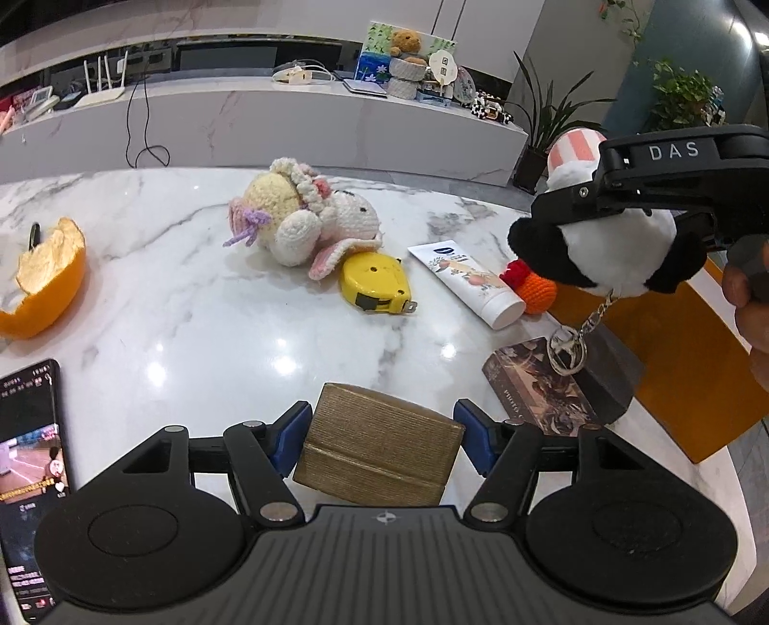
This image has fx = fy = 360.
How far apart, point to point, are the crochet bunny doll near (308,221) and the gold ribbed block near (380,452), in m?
0.165 metres or so.

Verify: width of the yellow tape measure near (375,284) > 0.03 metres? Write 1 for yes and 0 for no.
1

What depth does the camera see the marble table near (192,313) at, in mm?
Estimated at 226 millimetres.

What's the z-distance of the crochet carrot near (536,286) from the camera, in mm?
It's roughly 288 millimetres from the lens.

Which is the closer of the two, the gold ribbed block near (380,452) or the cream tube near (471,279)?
The gold ribbed block is in front.

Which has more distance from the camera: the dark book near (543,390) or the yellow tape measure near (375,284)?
The yellow tape measure is further.

